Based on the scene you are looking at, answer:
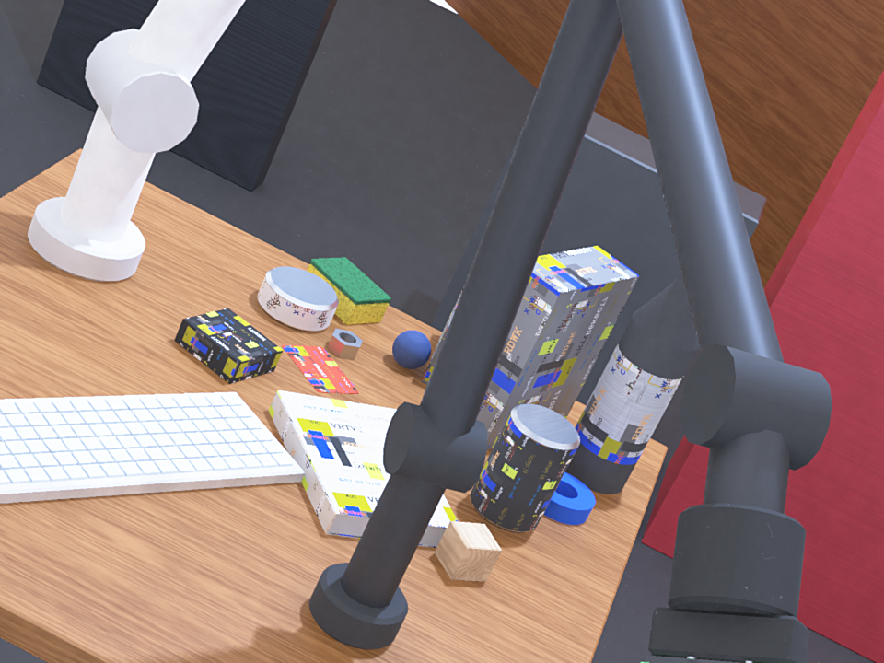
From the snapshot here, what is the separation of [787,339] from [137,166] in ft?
6.484

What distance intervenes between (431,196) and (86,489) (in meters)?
3.445

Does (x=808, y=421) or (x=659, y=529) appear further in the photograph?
(x=659, y=529)

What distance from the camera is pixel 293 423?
6.237ft

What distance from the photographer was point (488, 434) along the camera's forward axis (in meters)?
2.049

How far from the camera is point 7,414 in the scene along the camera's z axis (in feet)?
5.667

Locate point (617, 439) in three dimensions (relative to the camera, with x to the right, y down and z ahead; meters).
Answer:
(0.183, 0.113, 2.055)

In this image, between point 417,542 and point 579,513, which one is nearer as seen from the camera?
point 417,542

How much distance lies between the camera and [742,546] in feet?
3.642

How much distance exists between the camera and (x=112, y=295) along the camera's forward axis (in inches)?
79.83

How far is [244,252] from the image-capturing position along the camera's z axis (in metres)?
2.238

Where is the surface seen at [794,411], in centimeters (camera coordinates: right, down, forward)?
(20.6, 4.7, 115.1)

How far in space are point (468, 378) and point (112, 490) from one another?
0.348m

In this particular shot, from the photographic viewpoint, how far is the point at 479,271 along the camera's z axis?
1.569 m

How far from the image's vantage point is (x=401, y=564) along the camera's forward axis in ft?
5.412

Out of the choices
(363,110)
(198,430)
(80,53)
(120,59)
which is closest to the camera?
(198,430)

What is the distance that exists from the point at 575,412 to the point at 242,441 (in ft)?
1.669
